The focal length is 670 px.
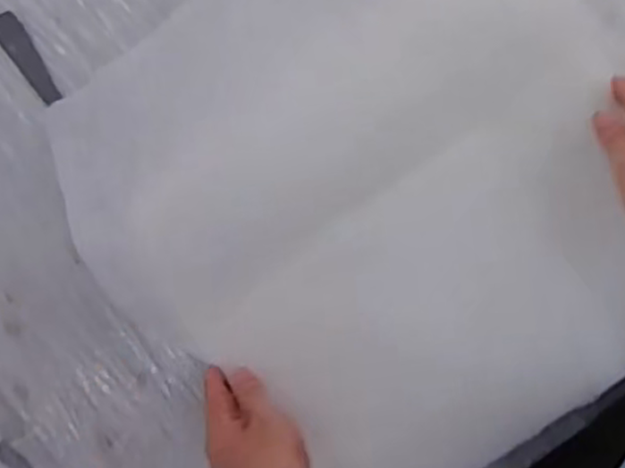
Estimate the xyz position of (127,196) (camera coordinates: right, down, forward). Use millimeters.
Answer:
(-165, -39, 648)

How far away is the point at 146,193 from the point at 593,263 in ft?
1.355

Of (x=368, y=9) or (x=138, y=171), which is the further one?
(x=138, y=171)

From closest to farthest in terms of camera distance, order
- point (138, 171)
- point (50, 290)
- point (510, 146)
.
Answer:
1. point (510, 146)
2. point (138, 171)
3. point (50, 290)

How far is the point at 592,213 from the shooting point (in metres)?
0.569

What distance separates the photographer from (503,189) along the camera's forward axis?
22.85 inches

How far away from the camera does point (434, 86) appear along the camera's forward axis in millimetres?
563

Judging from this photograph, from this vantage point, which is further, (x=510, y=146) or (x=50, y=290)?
(x=50, y=290)

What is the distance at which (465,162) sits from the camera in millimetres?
578

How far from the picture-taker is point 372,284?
62.3 centimetres

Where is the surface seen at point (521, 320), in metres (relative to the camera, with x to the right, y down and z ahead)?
(0.195, 0.077, 0.602)

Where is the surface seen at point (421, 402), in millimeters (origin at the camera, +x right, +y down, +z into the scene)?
(108, 155, 640)

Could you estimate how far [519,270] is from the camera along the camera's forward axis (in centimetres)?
59.4

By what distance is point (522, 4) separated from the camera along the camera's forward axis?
0.525 metres

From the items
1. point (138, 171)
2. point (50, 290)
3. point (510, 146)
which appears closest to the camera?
point (510, 146)

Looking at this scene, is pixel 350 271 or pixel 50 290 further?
pixel 50 290

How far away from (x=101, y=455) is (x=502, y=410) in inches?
17.16

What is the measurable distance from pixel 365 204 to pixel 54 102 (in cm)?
34.1

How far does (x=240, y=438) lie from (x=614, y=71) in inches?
17.47

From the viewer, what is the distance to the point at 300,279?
0.635 metres

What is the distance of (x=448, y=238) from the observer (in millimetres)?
599

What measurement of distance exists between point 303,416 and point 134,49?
0.397 m

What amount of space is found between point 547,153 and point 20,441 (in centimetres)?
64.0
